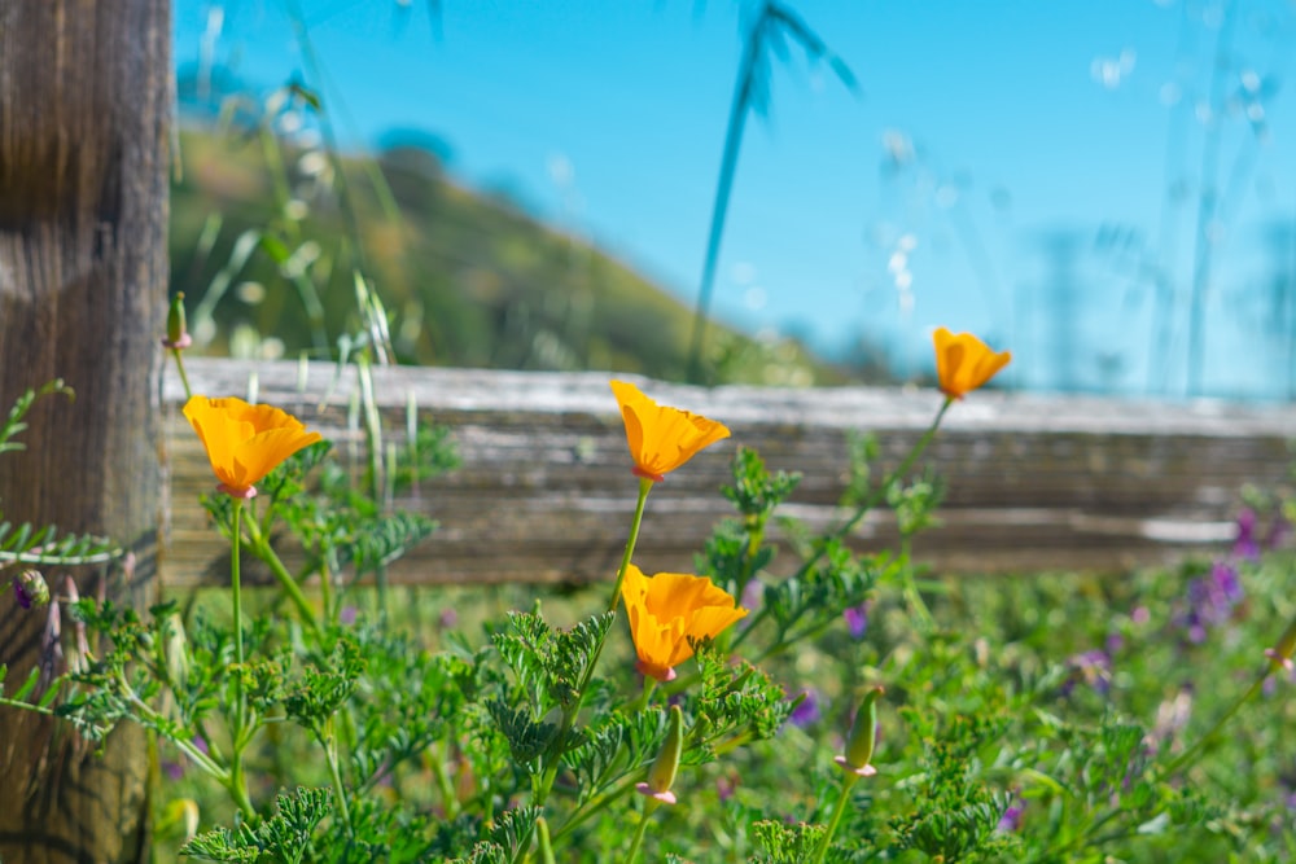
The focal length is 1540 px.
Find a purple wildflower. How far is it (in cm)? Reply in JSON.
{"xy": [1212, 600], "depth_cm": 94.5}
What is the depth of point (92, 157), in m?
0.614
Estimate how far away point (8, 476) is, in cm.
60.4
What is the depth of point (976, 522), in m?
0.848
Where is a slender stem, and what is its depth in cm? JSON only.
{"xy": [594, 656], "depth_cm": 47.3}
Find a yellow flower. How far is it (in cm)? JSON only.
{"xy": [245, 439], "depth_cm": 47.8}
